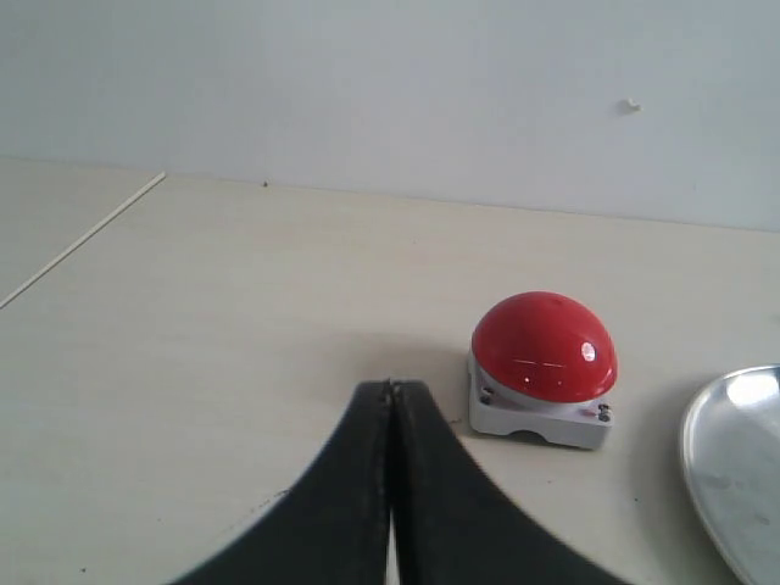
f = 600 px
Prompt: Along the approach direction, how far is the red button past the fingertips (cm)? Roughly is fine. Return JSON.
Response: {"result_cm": 22}

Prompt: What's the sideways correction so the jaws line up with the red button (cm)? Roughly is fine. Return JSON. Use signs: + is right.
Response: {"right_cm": 9}

